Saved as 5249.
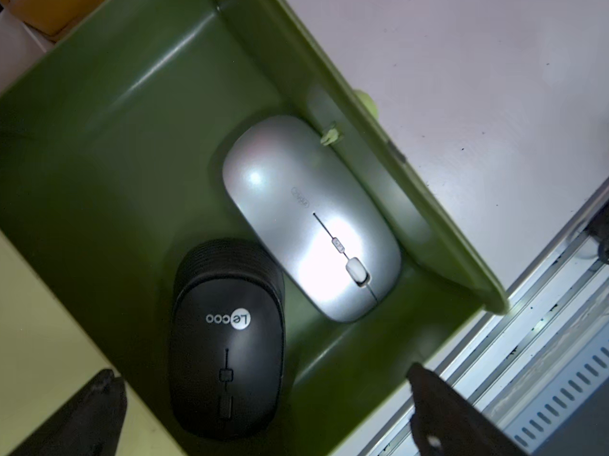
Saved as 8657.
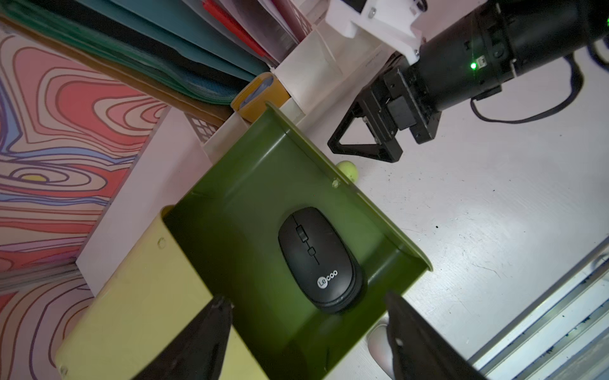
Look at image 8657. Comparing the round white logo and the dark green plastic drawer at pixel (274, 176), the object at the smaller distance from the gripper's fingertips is the round white logo.
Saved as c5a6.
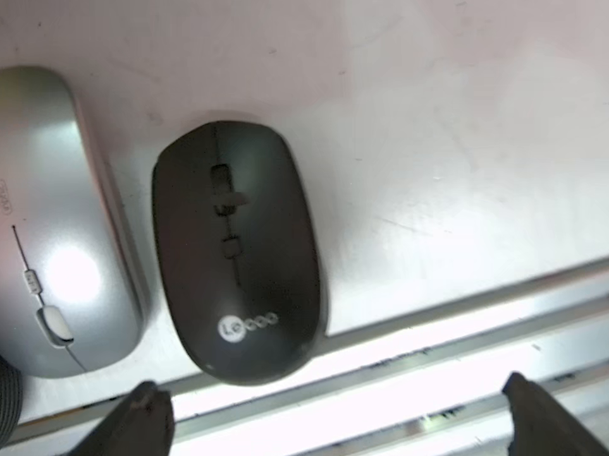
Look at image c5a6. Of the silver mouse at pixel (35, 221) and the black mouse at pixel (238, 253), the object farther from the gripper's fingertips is the silver mouse.
